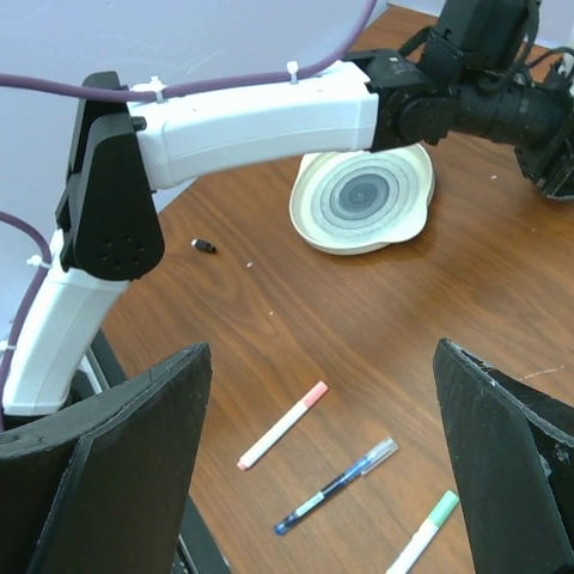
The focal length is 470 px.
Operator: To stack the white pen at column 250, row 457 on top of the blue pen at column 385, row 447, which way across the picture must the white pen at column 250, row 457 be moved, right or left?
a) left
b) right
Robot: b
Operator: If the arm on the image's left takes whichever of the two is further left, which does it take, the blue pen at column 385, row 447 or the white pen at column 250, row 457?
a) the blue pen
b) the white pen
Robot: b
